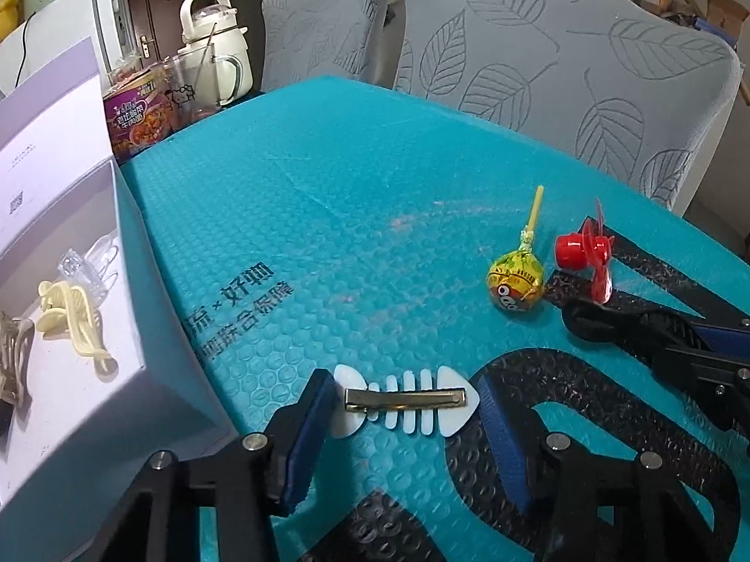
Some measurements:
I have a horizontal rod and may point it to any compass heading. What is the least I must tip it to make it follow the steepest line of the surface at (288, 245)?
0 deg.
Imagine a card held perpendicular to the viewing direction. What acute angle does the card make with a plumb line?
51 deg.
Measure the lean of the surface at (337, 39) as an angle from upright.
21 deg.
